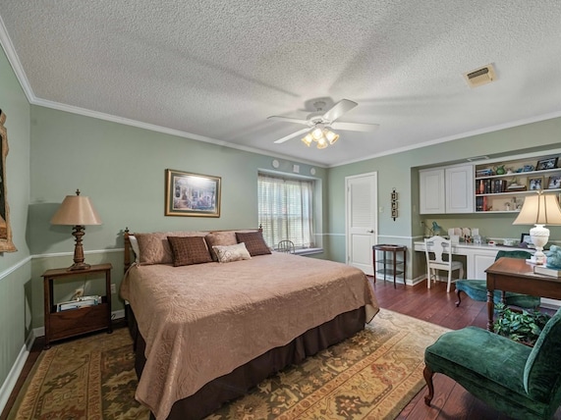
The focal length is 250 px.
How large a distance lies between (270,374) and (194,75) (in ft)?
8.57

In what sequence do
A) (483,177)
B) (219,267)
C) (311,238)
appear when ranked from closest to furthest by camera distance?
1. (219,267)
2. (483,177)
3. (311,238)

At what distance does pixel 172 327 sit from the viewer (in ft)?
4.72

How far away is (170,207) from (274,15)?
110 inches

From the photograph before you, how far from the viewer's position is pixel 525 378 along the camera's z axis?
1.24 meters

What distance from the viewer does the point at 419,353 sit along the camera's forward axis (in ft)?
7.43

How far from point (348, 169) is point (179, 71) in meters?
4.10

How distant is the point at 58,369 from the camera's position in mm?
2060

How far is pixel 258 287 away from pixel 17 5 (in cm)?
242

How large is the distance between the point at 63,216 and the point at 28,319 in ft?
3.55

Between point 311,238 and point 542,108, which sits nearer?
point 542,108

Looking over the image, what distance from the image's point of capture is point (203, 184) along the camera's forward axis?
3.90 metres

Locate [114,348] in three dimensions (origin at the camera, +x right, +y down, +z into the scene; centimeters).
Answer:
(-158, 133, 238)

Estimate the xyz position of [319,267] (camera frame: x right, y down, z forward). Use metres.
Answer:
(0.43, 0.62, 2.68)

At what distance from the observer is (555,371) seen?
3.78 feet

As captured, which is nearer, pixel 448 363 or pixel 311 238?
pixel 448 363

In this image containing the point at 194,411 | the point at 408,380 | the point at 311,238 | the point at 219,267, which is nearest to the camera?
the point at 194,411

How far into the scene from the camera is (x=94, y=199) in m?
3.04

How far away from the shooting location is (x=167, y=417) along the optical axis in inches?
54.7

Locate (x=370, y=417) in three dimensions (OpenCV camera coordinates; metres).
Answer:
(0.57, 1.31, 1.56)

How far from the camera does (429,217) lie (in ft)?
16.1

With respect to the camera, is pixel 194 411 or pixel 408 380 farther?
pixel 408 380

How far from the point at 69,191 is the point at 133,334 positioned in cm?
179
